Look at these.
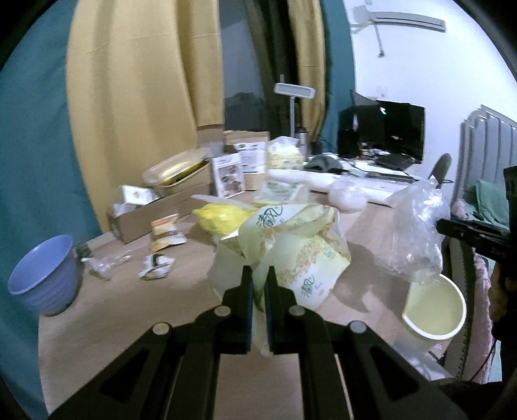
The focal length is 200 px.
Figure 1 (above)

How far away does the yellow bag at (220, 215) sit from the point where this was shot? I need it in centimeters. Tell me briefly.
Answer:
33.0 centimetres.
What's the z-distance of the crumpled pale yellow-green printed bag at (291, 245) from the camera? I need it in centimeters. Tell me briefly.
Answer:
Roughly 13.4 centimetres from the viewpoint.
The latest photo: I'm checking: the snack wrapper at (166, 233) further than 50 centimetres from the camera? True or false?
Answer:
False.
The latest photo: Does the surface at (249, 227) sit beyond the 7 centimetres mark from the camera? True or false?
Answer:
True.
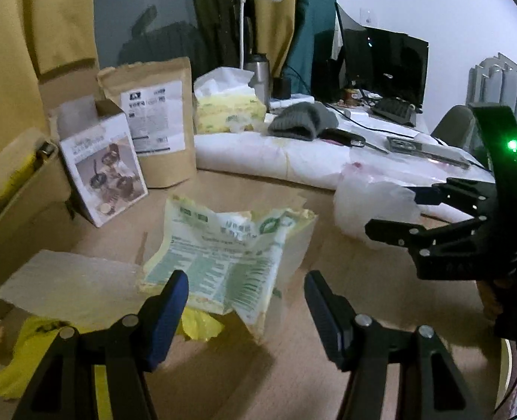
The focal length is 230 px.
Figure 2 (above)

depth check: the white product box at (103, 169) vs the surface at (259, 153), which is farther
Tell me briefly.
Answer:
The surface at (259, 153).
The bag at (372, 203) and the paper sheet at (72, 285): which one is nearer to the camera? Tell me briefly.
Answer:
The paper sheet, I think.
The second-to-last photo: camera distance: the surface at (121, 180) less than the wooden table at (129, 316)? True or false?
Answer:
False.
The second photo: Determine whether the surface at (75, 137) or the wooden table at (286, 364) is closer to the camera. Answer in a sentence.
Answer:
I'd say the wooden table at (286, 364).
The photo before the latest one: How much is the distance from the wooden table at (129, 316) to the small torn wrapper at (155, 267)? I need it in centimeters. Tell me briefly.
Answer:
approx 8.9 centimetres
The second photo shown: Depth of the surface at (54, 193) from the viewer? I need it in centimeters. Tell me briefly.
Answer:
Roughly 18.3 centimetres from the viewpoint.
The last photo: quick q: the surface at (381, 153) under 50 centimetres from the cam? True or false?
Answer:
True.
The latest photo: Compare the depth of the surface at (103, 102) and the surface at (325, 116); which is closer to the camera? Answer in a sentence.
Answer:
The surface at (103, 102) is closest.
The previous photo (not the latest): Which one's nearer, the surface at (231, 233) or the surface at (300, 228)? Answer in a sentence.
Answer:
The surface at (300, 228) is the nearer one.
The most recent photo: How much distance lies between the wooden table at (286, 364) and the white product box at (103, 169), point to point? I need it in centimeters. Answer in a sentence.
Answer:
It's about 28.4 centimetres.
